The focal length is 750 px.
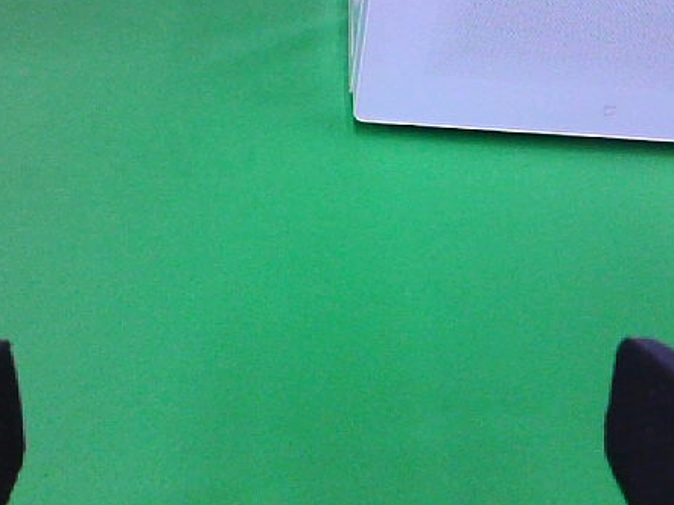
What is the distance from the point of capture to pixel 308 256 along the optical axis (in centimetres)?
43.2

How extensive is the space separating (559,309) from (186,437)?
20.8 centimetres

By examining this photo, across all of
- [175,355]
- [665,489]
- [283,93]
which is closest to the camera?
[665,489]

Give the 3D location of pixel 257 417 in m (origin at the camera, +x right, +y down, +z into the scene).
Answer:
(-0.039, 0.080, 0.374)

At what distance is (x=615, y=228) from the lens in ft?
1.49

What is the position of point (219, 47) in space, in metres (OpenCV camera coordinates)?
(-0.086, -0.150, 0.542)

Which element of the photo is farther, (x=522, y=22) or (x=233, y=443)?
(x=522, y=22)

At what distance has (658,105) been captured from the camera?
1.550ft

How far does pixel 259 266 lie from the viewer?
427 millimetres

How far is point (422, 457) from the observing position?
1.200 feet

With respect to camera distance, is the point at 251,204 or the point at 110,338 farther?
the point at 251,204

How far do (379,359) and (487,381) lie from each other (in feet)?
0.18

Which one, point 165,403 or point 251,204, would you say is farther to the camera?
point 251,204

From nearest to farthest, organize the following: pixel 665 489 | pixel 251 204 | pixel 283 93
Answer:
1. pixel 665 489
2. pixel 251 204
3. pixel 283 93

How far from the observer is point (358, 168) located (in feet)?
1.56

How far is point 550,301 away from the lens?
0.42 metres

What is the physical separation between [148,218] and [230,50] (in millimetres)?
162

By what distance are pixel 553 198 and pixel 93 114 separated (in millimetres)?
303

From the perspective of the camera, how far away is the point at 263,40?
54.9cm

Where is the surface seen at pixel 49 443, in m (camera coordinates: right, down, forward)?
(-0.136, 0.090, 0.363)

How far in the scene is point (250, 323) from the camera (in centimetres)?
40.5

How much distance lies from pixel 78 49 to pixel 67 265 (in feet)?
0.64

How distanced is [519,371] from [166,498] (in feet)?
0.60
